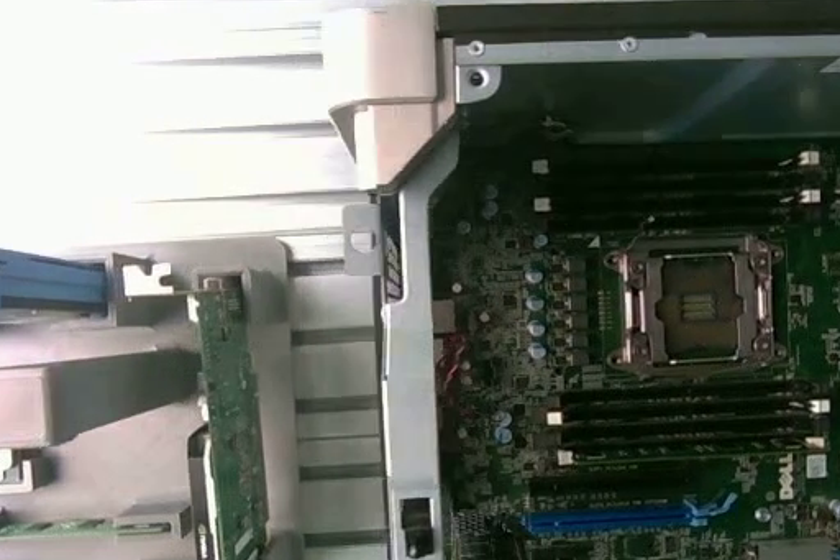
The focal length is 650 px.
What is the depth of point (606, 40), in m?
0.21
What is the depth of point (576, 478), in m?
0.36
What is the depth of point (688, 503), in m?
0.36
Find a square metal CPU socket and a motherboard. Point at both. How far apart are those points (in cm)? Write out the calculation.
Square metal CPU socket: at (698, 294), depth ≈ 35.9 cm
Motherboard: at (686, 332), depth ≈ 35.9 cm
Offset across the image ≈ 2.2 cm
Depth offset = 35.9 - 35.9 = 0.0 cm
Total distance = sqrt(offset across the image^2 + depth offset^2) = sqrt(2.2^2 + 0.0^2) = 2.2 cm
